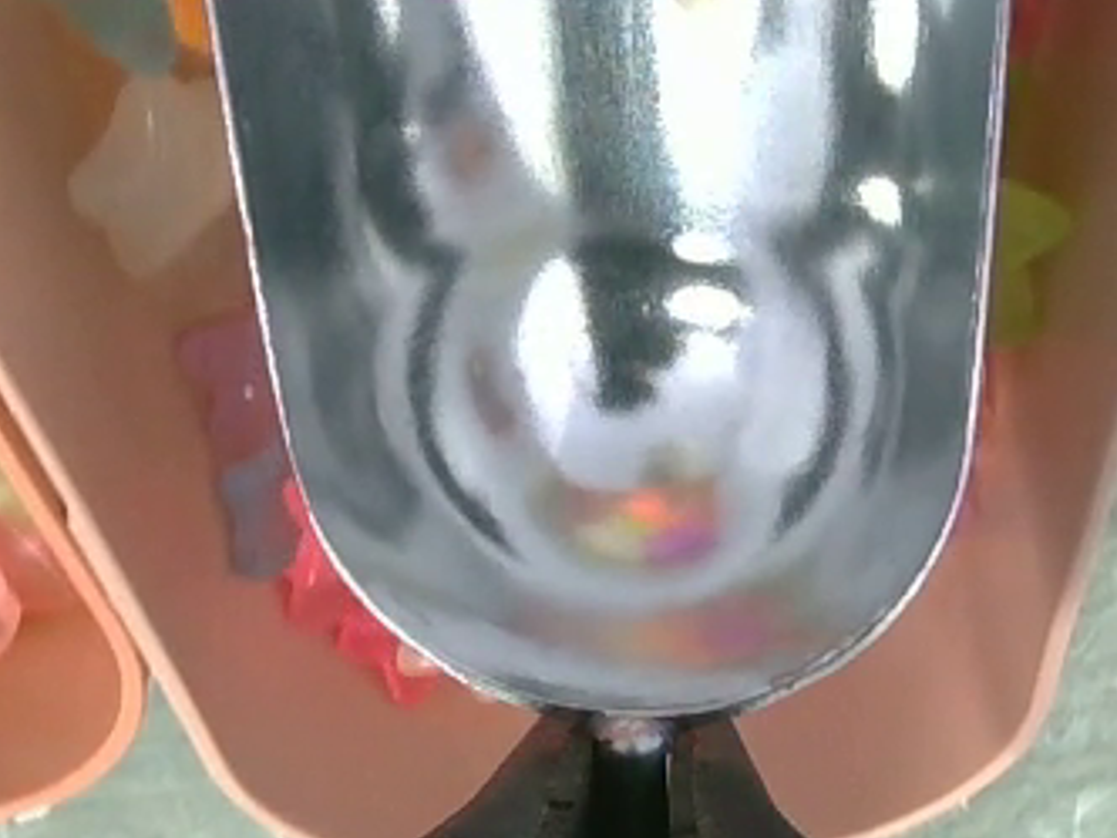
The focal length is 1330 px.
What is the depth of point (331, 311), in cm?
10.0
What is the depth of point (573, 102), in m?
0.091
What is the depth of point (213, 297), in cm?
14.0
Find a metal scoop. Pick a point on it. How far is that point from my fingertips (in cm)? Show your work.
Where the fingertips would meet: pixel (636, 726), depth: about 14.9 cm
Metal scoop: pixel (617, 264), depth: about 9.7 cm
Ahead = object depth - fingertip depth = 9.7 - 14.9 = -5.2 cm
Right of the fingertips: about 0.0 cm
Down from the fingertips: about -4.0 cm
Straight-line distance = sqrt(ahead^2 + right^2 + down^2) = sqrt((-5.2)^2 + 0.0^2 + (-4.0)^2) = 6.6 cm
